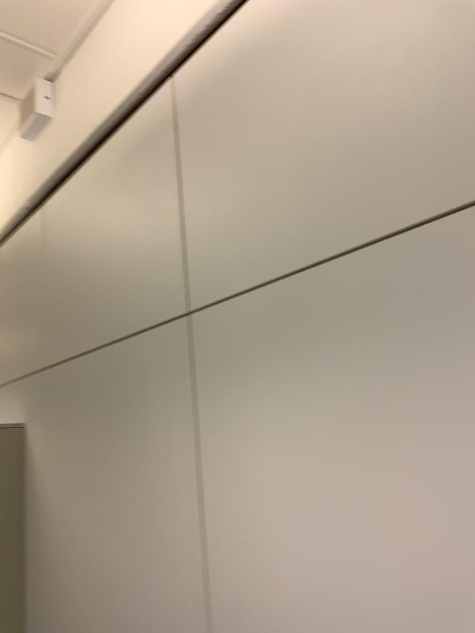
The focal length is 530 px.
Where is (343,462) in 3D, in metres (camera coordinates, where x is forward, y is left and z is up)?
(1.14, -0.23, -0.33)

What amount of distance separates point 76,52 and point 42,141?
58cm

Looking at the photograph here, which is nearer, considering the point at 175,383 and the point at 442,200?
the point at 442,200

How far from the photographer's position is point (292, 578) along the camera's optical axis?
123cm

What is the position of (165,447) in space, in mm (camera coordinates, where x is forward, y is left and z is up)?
(1688, 226, -441)

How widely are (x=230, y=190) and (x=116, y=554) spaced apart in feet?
4.32

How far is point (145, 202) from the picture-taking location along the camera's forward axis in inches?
75.9

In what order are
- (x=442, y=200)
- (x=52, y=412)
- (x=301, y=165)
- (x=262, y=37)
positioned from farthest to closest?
(x=52, y=412) → (x=262, y=37) → (x=301, y=165) → (x=442, y=200)

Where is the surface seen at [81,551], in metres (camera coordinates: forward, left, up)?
(2.07, 0.61, -0.95)

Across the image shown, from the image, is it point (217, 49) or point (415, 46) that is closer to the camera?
point (415, 46)

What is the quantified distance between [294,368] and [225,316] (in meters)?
0.32

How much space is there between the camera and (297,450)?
4.10 ft

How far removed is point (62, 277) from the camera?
8.11ft

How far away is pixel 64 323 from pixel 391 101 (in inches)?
69.3

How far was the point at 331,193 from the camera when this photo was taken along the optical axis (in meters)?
1.25

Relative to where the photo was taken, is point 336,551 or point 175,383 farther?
point 175,383

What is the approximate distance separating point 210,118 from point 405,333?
3.24 feet

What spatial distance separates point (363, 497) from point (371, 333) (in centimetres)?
34

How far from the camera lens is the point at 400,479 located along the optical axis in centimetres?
103

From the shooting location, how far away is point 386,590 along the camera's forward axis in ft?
3.41

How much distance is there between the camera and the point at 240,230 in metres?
1.50

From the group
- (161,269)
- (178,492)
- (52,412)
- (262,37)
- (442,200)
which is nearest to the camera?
(442,200)

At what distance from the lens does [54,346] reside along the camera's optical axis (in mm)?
2473
